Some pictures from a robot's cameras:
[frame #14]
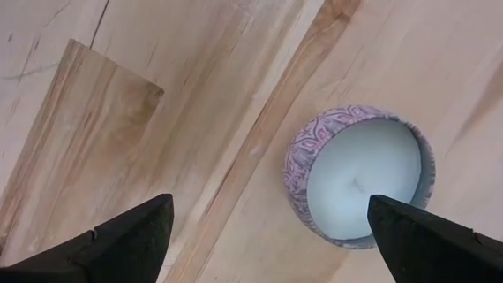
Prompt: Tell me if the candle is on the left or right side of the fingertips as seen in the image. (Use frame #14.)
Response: right

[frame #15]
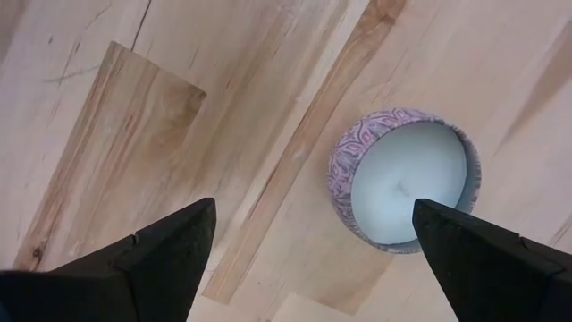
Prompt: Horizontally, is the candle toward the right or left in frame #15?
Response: right

